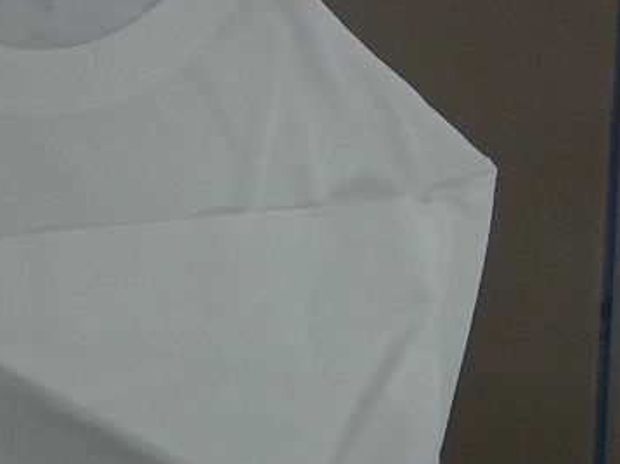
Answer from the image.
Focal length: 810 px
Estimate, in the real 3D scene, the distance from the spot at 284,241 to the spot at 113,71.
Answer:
10.2 cm.
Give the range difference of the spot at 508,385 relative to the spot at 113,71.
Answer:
10.7 cm.
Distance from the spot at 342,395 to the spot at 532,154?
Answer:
20.0 cm.
